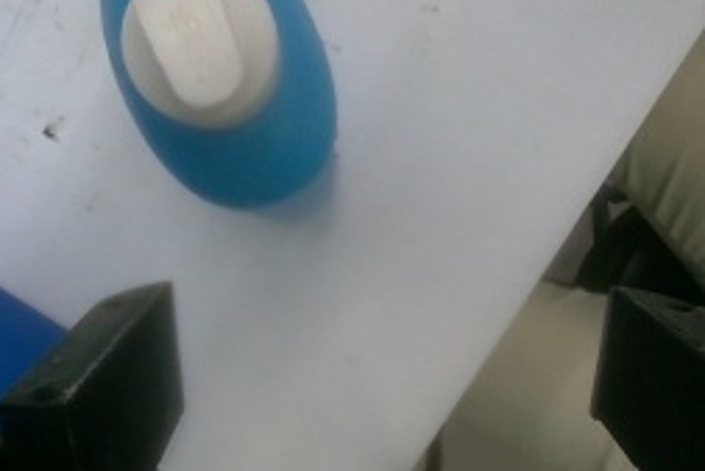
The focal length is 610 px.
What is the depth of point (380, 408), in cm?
33.3
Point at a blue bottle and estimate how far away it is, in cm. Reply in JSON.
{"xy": [218, 62], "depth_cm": 11.7}
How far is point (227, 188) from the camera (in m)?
0.152
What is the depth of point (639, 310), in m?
0.098
